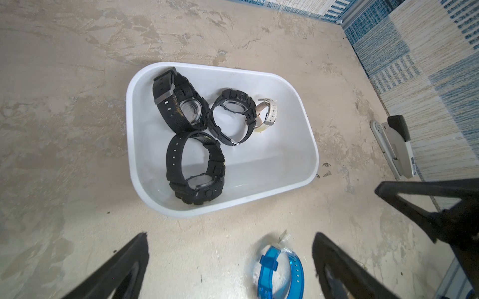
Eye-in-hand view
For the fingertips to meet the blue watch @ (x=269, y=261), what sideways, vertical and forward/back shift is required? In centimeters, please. 4.8 right, then 13.2 down, then 6.5 forward
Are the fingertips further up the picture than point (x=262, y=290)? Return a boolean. True
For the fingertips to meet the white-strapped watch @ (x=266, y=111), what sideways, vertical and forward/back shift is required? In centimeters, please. 5.5 right, then 1.4 up, then 19.2 forward
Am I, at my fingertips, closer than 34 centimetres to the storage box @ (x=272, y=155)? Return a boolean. True
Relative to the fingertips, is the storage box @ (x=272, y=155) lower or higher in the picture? Higher
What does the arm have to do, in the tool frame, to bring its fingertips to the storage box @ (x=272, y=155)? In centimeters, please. 7.0 right, then 5.8 down, then 18.8 forward
